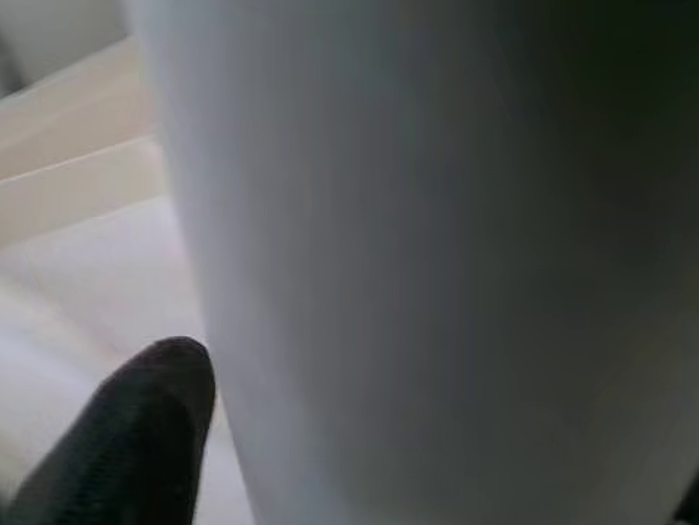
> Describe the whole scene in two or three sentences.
A large, blurry grey surface fills most of the view and fades to near black on the right. At the lower left is a dark finger-like shape, in front of a pale white surface. Cream-coloured edges or ledges run across the upper left.
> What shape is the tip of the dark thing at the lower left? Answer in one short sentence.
Its tip is rounded.
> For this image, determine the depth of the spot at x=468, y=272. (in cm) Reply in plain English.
Maybe 5.3 centimeters.
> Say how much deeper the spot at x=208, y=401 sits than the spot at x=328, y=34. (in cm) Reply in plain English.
The spot at x=208, y=401 is 3.7 centimeters farther back.
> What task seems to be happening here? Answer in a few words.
Unclear, the view is mostly blocked.
